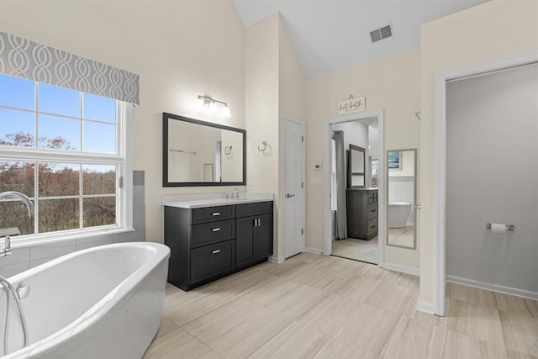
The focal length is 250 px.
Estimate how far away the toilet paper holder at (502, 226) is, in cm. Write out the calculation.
Opposite edges: (486, 225), (515, 228)
Actual size ≈ 30.3 cm
Size in the image = √((515 - 486)² + (228 - 225)²) = 29 px
Distance from the camera = focal length · actual size / size in the image = 250 · 30.3 / 29 = 261.2 cm
